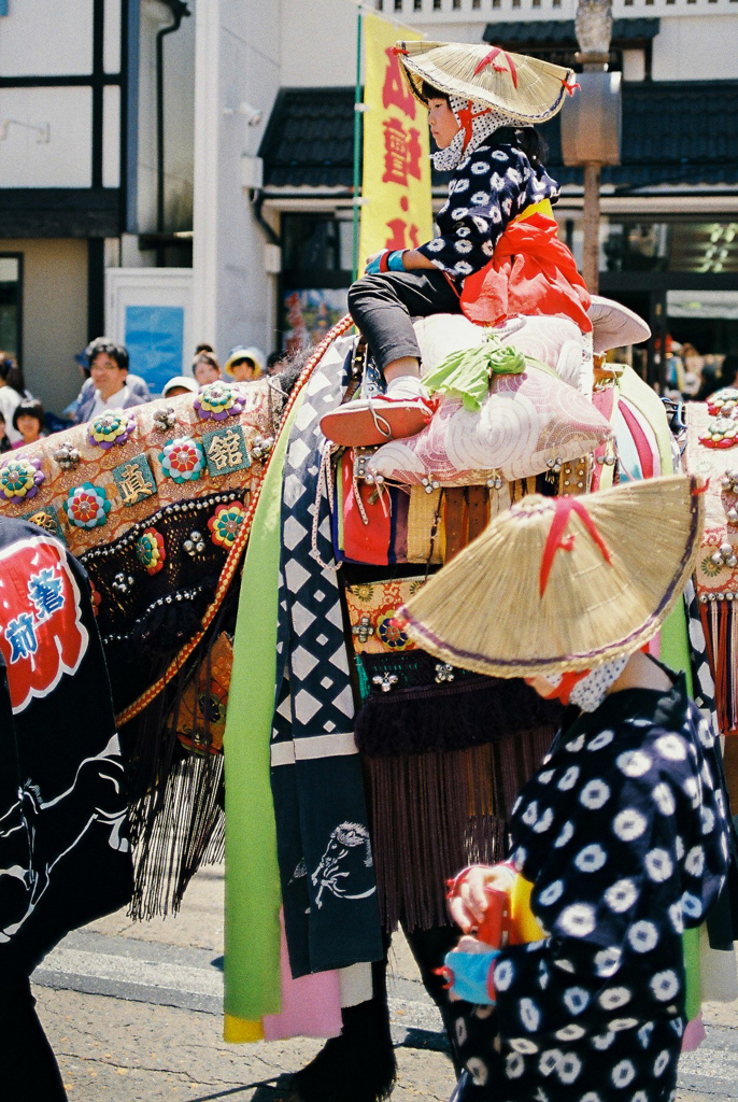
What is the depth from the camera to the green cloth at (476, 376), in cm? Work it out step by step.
Edge pixels: (429, 394), (498, 337)
Real span across the view ≈ 16.6 cm
Span in the image = √((498 - 429)² + (394 - 337)²) = 89 px
Focal length ≈ 1240 px
Depth = focal length · real span / span in the image = 1240 · 16.6 / 89 = 231.3 cm
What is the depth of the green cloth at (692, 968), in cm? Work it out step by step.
Edge pixels: (691, 928), (692, 1019)
Real span across the view ≈ 17.6 cm
Span in the image = √((692 - 691)² + (1019 - 928)²) = 91 px
Depth = focal length · real span / span in the image = 1240 · 17.6 / 91 = 239.8 cm
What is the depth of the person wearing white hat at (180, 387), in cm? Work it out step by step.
Edge pixels: (161, 393), (198, 384)
Real span across the view ≈ 16.0 cm
Span in the image = √((198 - 161)² + (393 - 384)²) = 38 px
Depth = focal length · real span / span in the image = 1240 · 16.0 / 38 = 522.1 cm
